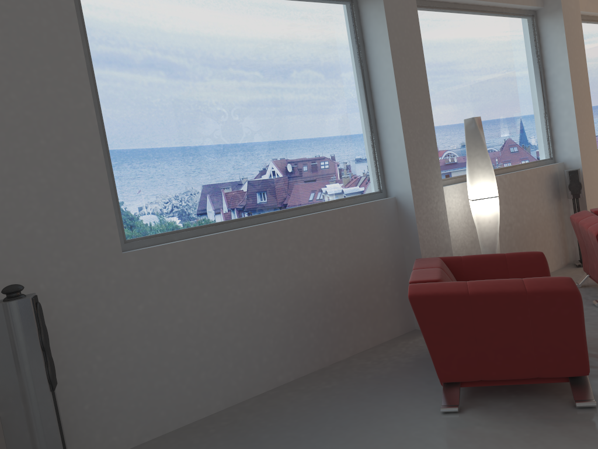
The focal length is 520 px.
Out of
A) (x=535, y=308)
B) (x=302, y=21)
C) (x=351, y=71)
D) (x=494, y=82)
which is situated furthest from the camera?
(x=494, y=82)

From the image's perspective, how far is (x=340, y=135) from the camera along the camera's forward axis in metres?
4.40

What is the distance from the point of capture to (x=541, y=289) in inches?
112

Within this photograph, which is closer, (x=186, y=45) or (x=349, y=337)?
(x=186, y=45)

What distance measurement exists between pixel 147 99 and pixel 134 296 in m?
1.31

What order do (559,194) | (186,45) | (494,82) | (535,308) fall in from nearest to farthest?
1. (535,308)
2. (186,45)
3. (494,82)
4. (559,194)

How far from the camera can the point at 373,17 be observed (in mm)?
4400

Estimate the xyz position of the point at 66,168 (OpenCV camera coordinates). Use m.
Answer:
(-1.37, -0.33, 3.07)

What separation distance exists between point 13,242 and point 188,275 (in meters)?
1.06

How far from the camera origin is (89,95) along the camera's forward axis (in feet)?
10.3

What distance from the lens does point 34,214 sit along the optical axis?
296 cm

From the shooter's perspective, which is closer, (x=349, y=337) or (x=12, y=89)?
(x=12, y=89)

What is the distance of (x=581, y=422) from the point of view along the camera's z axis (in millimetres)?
2659

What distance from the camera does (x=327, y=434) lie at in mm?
2982

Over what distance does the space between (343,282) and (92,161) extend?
2111mm

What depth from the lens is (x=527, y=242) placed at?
222 inches

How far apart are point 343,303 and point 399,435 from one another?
148 centimetres

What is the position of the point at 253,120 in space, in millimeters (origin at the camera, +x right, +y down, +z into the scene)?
(-348, -787, 3930)

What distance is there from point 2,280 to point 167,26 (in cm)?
197

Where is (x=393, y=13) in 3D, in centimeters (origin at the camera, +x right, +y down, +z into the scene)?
(79, -176, 434)

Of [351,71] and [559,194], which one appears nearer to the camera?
[351,71]

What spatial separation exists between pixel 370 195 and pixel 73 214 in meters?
2.45

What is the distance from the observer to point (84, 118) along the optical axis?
3131mm
